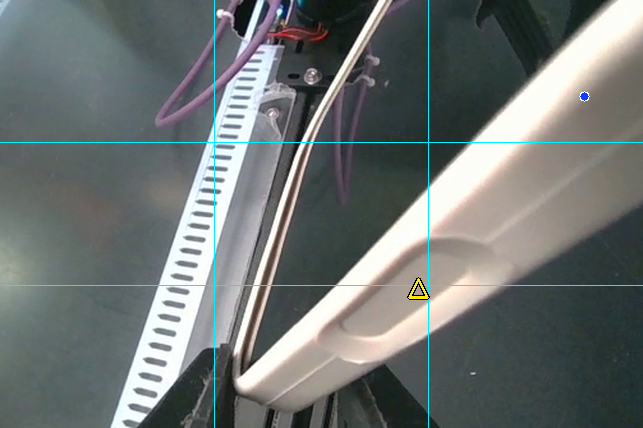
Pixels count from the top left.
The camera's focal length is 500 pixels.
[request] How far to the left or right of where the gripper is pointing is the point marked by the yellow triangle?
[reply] 0.013 m to the right
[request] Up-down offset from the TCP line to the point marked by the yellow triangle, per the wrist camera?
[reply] 0.040 m up
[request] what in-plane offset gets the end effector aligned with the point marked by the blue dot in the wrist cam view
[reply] 0.021 m to the right / 0.062 m up
